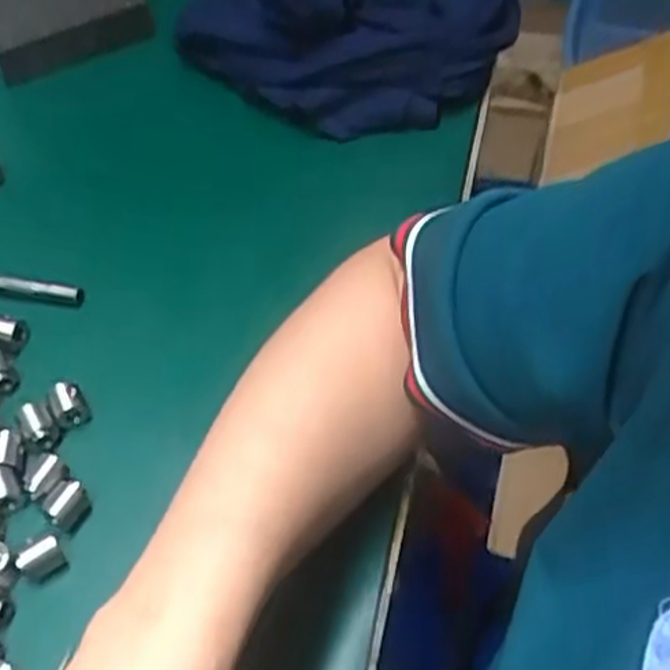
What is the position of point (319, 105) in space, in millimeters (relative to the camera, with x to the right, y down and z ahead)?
(-9, -132, 544)

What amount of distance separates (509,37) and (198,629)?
0.399m

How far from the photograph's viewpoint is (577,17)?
1.325 meters

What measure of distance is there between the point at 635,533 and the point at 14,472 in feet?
0.892

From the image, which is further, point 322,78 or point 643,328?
point 322,78

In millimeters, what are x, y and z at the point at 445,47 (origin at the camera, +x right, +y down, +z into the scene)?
(61, -159, 527)

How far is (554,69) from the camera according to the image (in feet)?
4.863

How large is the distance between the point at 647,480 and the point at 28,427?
0.278 meters

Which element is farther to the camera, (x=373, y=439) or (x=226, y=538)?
(x=373, y=439)

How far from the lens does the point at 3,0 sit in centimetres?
61.3

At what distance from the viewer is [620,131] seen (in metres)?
0.650

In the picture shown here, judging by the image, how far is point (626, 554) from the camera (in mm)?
257

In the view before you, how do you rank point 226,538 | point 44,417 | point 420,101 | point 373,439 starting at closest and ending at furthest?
1. point 226,538
2. point 373,439
3. point 44,417
4. point 420,101

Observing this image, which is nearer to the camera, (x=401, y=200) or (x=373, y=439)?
(x=373, y=439)

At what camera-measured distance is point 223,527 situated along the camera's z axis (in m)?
0.303

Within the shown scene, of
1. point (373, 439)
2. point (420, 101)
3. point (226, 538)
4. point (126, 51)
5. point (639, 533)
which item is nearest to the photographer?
point (639, 533)

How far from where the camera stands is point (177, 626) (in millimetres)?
277

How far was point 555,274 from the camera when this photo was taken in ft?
0.952

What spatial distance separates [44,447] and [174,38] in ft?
0.925

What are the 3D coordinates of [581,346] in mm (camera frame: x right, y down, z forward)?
(75, 4, 285)

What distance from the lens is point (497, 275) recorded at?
1.031 feet

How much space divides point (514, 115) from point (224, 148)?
34.92 inches

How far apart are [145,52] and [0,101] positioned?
10.4cm
